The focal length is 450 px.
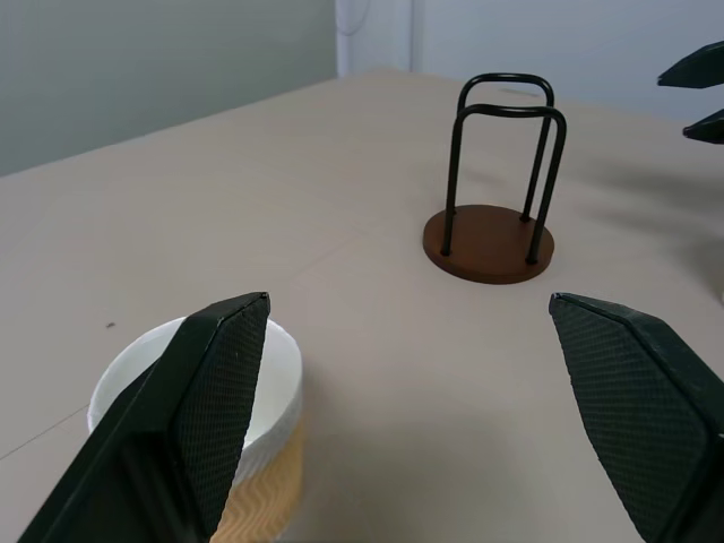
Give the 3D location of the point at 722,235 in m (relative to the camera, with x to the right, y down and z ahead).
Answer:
(0.296, -0.032, 0.361)

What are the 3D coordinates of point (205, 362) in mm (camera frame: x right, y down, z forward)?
(-24, 13, 68)

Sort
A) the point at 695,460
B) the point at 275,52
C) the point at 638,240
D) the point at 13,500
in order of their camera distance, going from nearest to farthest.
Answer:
1. the point at 695,460
2. the point at 13,500
3. the point at 638,240
4. the point at 275,52

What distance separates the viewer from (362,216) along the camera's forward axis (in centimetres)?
41.0

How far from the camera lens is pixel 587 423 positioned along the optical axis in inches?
3.43

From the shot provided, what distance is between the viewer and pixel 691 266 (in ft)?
1.091

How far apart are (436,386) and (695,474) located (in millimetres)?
201

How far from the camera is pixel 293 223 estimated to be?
40.6 centimetres

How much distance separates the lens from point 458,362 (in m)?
0.270

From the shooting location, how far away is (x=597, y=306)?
3.39 inches

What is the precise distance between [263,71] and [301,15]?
0.454ft

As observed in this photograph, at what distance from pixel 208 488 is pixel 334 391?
0.630ft

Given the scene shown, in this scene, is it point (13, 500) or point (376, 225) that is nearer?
point (13, 500)

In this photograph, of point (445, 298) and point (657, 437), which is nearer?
point (657, 437)

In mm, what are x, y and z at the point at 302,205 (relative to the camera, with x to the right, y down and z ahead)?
(-57, -67, 430)

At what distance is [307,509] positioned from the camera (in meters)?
0.205

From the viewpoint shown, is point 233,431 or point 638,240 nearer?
point 233,431

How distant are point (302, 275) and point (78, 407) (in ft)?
0.548

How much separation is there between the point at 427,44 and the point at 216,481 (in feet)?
3.060

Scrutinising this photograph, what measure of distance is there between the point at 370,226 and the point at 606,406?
0.324m

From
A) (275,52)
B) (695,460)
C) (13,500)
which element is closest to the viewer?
(695,460)

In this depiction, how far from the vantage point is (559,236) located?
369 mm

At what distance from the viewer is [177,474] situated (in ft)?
0.200
